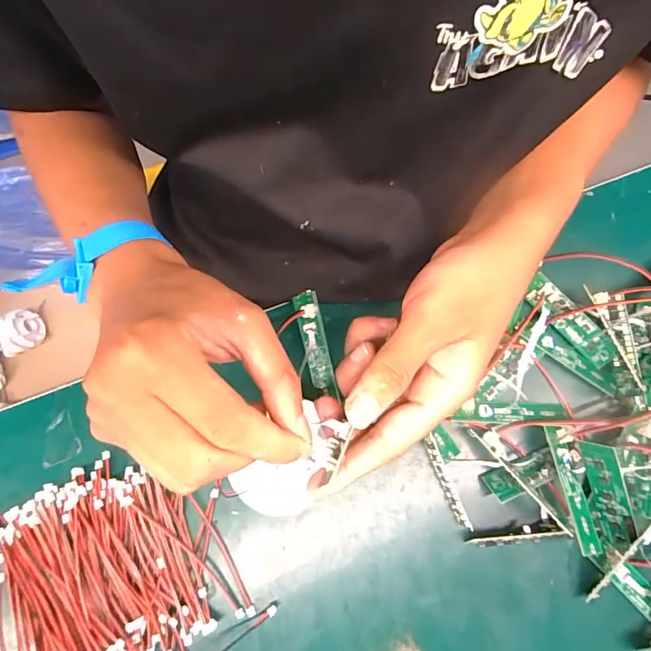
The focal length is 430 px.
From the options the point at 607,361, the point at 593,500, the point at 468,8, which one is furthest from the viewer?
the point at 607,361

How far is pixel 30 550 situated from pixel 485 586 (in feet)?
0.956

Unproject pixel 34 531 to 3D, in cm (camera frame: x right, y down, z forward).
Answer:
(-18.2, 12.8, 28.2)

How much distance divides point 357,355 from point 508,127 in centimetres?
15.8

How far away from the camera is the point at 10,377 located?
2.586 ft

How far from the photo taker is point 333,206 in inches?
12.04

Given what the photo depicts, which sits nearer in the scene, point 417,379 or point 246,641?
point 417,379

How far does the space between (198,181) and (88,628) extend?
31.0 cm

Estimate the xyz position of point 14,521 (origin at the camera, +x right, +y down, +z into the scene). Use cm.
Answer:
(-19.6, 12.3, 28.4)

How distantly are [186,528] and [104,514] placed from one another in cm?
5.4

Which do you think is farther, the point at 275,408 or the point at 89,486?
the point at 89,486

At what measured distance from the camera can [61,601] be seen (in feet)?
0.893

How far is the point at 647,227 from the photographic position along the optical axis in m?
0.351

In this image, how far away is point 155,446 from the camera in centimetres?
16.8

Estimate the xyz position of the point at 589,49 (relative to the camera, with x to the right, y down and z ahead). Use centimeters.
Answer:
(12.5, -13.2, 19.5)

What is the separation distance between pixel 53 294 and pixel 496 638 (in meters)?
0.863

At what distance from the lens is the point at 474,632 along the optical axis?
0.935 feet

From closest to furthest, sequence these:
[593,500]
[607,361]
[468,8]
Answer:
[468,8]
[593,500]
[607,361]

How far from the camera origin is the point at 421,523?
30.1 centimetres

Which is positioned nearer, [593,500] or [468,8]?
[468,8]

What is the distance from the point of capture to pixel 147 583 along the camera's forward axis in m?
0.290

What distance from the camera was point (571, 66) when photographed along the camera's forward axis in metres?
0.203

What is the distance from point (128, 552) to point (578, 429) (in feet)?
1.009
